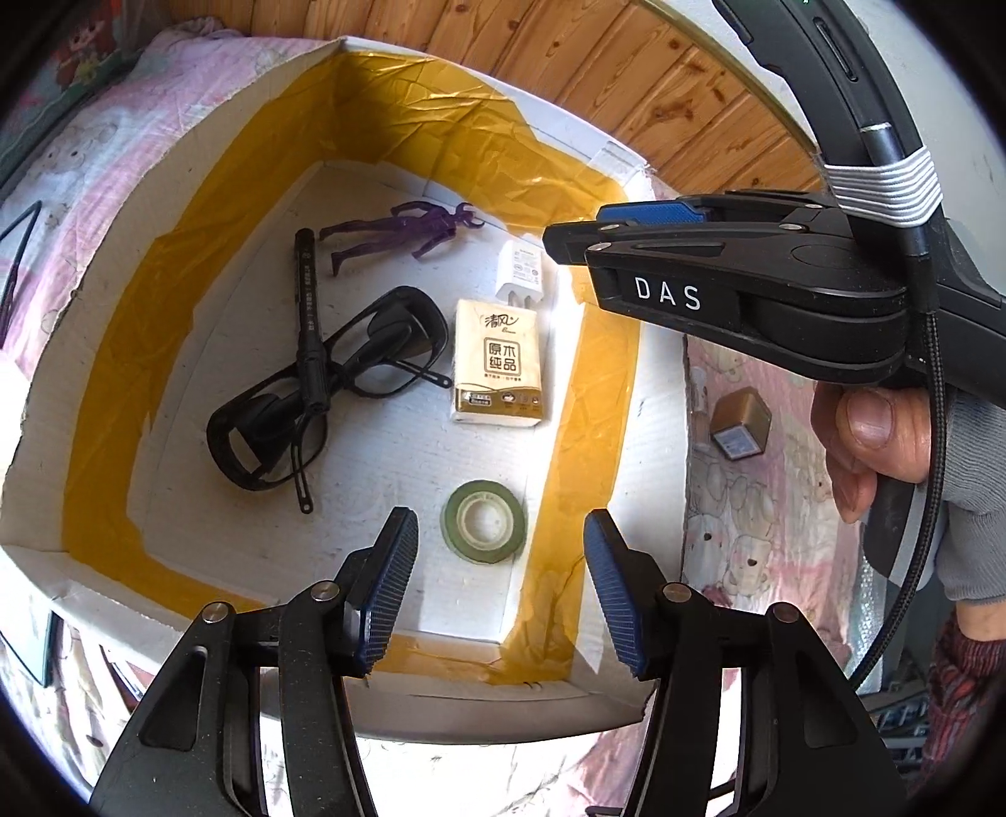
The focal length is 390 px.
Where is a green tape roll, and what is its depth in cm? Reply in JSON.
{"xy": [484, 528], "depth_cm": 21.9}
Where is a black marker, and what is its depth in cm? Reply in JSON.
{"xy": [309, 301], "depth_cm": 18.5}
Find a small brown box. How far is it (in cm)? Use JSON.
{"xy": [742, 424], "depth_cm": 29.4}
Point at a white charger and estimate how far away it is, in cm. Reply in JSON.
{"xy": [518, 273], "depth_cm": 25.6}
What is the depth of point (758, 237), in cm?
6.7
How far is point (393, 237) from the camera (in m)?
0.235
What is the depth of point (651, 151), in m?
0.418
